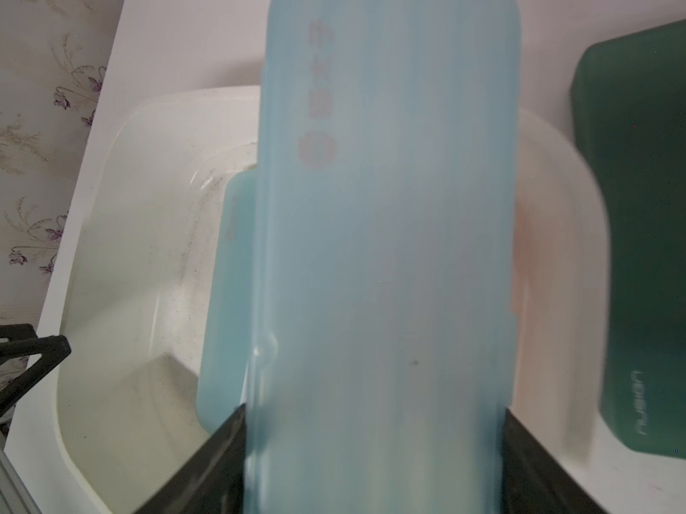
Input: For this image, determine the depth of pixel <119, 47>. In inches, please.
Output: Pixel <119, 47> appears at a camera distance of 16.1 inches.
Input: I'm wondering how far pixel <114, 347> is from pixel <281, 89>. In inches, please.
Output: Measured point to point, pixel <281, 89> and pixel <114, 347> are 12.6 inches apart.
Input: Distance to pixel <655, 208> exceeds distance to pixel <281, 89> by how much? In inches, please.
Output: Pixel <655, 208> sits deeper in the scene than pixel <281, 89>, by 2.1 inches.
